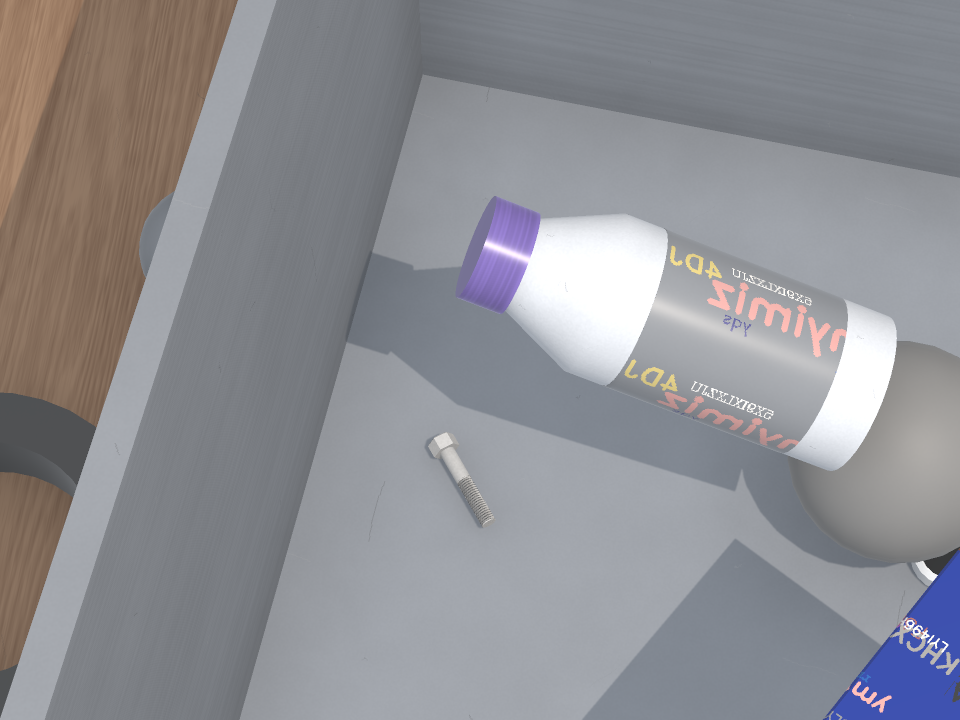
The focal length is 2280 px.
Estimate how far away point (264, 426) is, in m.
0.63
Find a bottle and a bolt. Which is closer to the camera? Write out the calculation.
Bottle: pixel (687, 327), depth ≈ 61.3 cm
Bolt: pixel (461, 475), depth ≈ 71.5 cm
Depths: 61.3 < 71.5
Closer: bottle
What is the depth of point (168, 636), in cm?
56.4
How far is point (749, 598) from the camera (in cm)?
70.4
